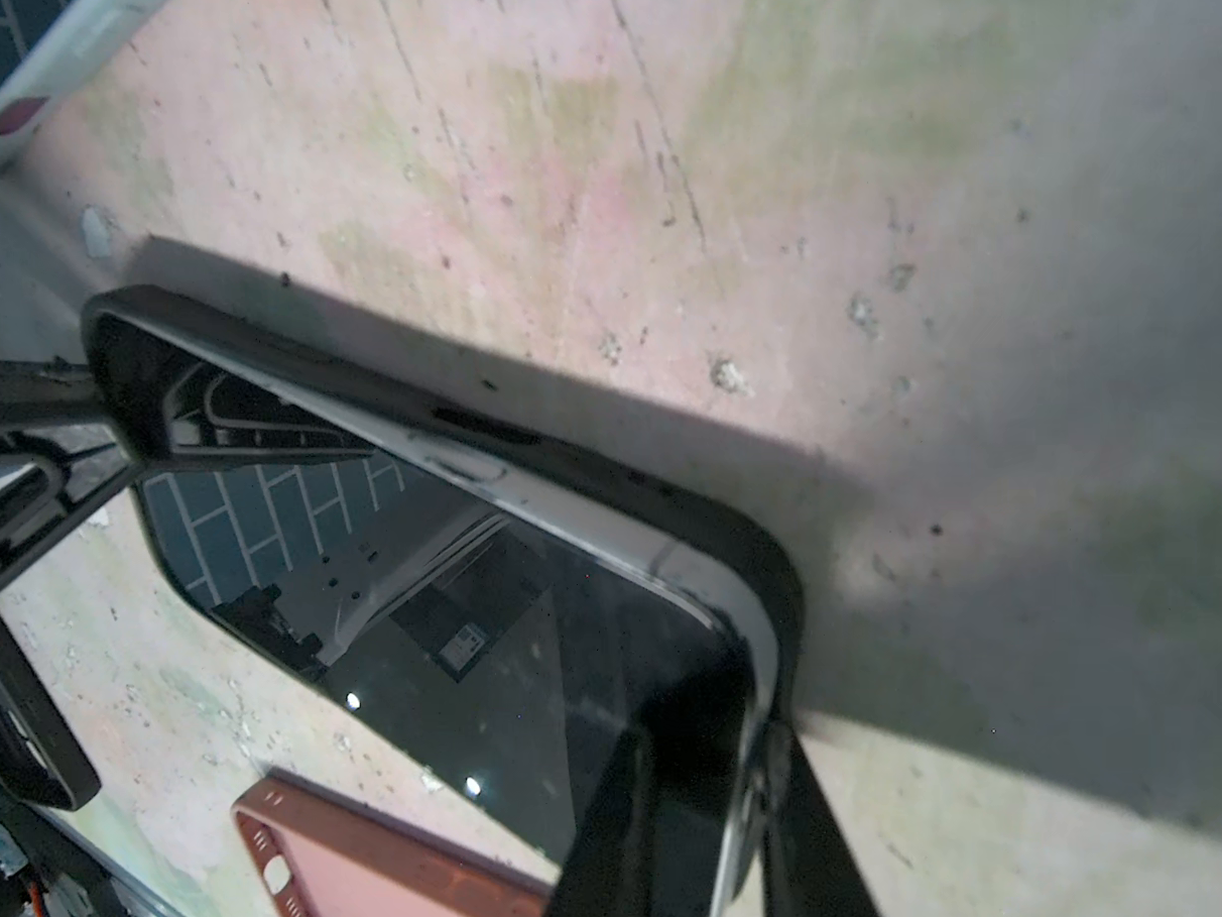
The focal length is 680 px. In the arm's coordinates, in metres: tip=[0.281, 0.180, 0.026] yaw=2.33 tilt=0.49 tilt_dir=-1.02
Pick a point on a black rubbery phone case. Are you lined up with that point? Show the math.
Black rubbery phone case: at (163, 363)
Spot straight below the gripper: (734, 679)
Offset right in the image ≈ -0.109 m
Offset up in the image ≈ 0.036 m
Image right, in the arm's axes = (cos(yaw), sin(yaw)) = (cos(2.33), sin(2.33)) = (-0.688, 0.725)
Image up, in the arm's axes = (-sin(yaw), cos(yaw)) = (-0.725, -0.688)
Move = offset right * image right + offset up * image up = -0.109 * (-0.688, 0.725) + 0.036 * (-0.725, -0.688) = (0.049, -0.104) m
Target = tip + move = (0.281, 0.180) + (0.049, -0.104) = (0.330, 0.076) m
Distance to move = sqrt(0.049^2 + (-0.104)^2) = 0.115 m
Lined up (within 0.02 m)? 0.115 >= 0.02, so no
